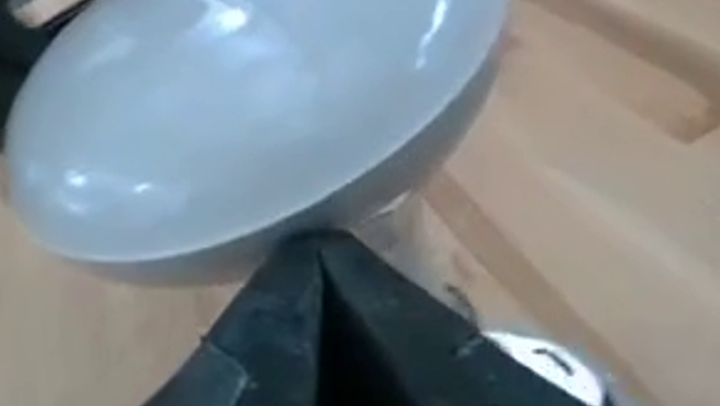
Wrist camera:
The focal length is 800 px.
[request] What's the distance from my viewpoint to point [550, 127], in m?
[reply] 0.342 m
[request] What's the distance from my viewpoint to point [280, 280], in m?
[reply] 0.087 m
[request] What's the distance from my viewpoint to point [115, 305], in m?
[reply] 0.353 m
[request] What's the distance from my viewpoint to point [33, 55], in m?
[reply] 0.174 m
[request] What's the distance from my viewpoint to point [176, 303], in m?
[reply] 0.342 m
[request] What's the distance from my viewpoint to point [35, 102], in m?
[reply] 0.153 m
